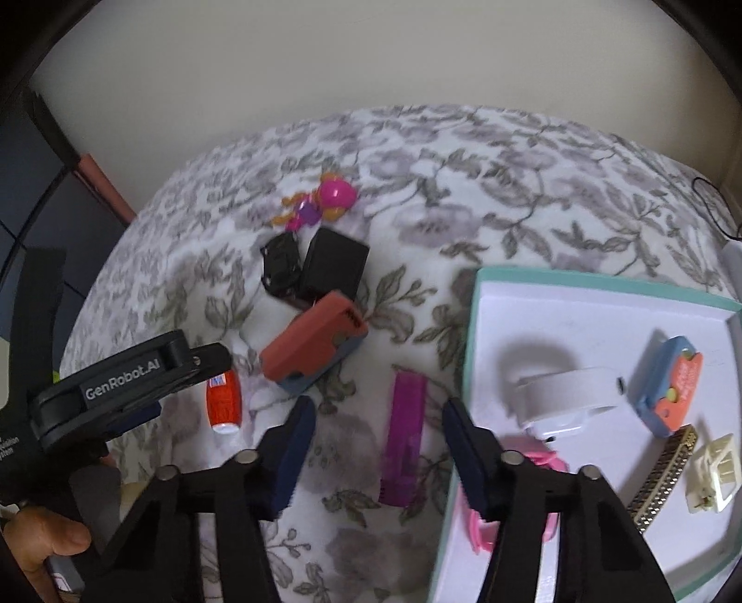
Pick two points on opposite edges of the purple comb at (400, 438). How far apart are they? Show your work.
Real span ≈ 1.9 cm
Opposite edges: (387, 437), (420, 441)
Span in pixels = √((420 - 387)² + (441 - 437)²) = 33 px
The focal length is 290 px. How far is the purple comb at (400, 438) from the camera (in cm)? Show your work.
Depth = focal length × real span / span in pixels = 290 × 1.9 / 33 = 16.7 cm
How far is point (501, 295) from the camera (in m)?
0.182
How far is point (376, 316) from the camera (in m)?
0.205
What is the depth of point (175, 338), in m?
0.094
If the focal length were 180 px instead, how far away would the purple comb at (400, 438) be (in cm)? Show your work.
Depth = focal length × real span / span in pixels = 180 × 1.9 / 33 = 10.4 cm
